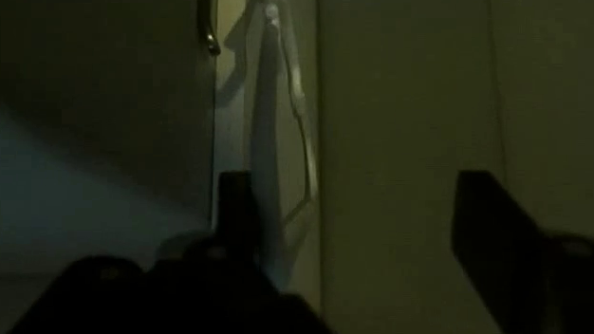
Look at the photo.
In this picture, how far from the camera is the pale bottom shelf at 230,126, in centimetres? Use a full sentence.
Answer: From the viewpoint of this photo, the pale bottom shelf at 230,126 is 29.6 centimetres away.
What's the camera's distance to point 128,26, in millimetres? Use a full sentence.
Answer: Point 128,26 appears at a camera distance of 195 millimetres.
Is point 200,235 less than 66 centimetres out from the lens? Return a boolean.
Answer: True
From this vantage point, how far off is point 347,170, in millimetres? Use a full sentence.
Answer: Measured from the camera, point 347,170 is 702 millimetres away.
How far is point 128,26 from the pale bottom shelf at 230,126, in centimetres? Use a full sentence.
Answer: The distance of point 128,26 from the pale bottom shelf at 230,126 is about 10.6 centimetres.
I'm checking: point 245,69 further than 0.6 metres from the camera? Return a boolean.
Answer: False
